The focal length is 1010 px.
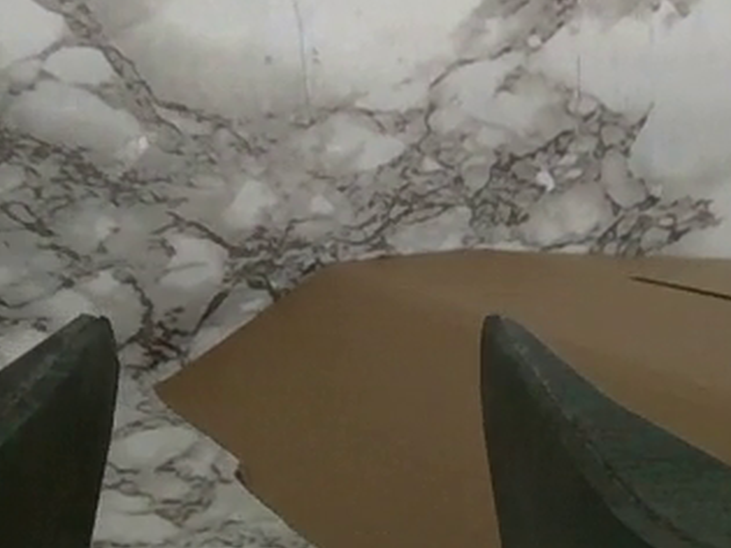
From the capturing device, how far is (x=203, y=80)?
0.277 m

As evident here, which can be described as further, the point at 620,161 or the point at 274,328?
the point at 620,161

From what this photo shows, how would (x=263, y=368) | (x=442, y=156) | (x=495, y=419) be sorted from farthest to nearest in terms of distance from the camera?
(x=442, y=156) > (x=263, y=368) > (x=495, y=419)

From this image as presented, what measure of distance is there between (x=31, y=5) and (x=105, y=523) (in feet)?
0.454

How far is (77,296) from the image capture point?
26.4cm

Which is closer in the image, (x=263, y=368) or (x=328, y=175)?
(x=263, y=368)

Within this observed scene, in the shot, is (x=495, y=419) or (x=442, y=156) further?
(x=442, y=156)

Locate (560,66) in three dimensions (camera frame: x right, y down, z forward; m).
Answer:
(0.067, -0.072, 0.347)

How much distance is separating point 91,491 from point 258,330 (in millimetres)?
153

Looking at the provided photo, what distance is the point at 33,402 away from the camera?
107 millimetres

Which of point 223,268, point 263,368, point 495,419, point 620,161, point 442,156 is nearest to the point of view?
point 495,419

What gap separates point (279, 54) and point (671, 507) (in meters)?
0.230

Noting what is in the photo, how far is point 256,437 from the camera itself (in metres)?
0.248

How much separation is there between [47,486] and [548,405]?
0.182 feet

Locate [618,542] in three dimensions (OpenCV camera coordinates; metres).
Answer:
(0.019, 0.020, 0.078)

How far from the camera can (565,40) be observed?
0.347 metres

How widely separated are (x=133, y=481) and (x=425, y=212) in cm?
12.1

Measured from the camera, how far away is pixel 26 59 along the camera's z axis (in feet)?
0.825

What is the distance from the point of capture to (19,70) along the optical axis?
25.1 centimetres

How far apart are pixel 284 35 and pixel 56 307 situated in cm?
10.1

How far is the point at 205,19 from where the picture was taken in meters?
0.276

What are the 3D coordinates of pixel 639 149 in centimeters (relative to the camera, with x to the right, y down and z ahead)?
(10.0, -4.6, 37.0)

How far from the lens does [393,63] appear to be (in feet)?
1.017
